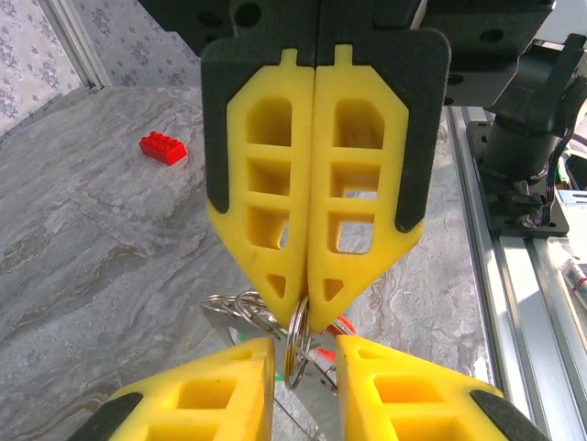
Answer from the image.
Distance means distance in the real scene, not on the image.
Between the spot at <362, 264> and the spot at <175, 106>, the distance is 62 cm.
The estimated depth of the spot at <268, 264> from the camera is 9 cm.
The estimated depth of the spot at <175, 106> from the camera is 62 cm.
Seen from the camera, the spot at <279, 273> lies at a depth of 9 cm.
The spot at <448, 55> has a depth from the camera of 7 cm.
